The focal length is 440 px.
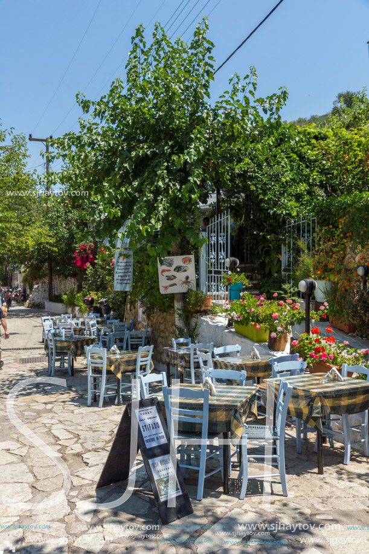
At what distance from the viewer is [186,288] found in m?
9.56

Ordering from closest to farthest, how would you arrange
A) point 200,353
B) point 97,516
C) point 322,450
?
1. point 97,516
2. point 322,450
3. point 200,353

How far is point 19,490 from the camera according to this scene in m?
4.21

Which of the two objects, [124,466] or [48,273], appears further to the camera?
[48,273]

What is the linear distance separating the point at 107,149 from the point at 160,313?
413cm

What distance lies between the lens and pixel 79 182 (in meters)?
8.83

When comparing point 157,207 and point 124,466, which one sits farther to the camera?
point 157,207

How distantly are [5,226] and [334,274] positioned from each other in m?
10.7

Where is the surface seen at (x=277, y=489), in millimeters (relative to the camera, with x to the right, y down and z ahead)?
(881, 2015, 4207)

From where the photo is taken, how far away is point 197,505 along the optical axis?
12.6 ft

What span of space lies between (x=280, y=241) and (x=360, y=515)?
8188mm

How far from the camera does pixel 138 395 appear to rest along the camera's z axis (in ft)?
18.3

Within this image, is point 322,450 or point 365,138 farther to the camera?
point 365,138

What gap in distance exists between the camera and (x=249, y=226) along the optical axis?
11883 millimetres

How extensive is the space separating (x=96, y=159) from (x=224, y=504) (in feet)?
21.3

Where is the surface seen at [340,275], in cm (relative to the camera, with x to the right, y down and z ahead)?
(284, -2, 808)

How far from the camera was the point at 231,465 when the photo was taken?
4770 millimetres

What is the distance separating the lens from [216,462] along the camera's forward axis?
4844 millimetres

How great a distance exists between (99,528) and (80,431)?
254 centimetres

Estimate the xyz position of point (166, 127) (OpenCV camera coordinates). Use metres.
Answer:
(-0.34, -2.79, 8.28)

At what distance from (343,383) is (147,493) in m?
2.39

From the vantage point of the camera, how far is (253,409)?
4.68 m

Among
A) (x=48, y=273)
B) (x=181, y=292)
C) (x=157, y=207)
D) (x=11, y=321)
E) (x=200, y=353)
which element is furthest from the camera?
(x=48, y=273)
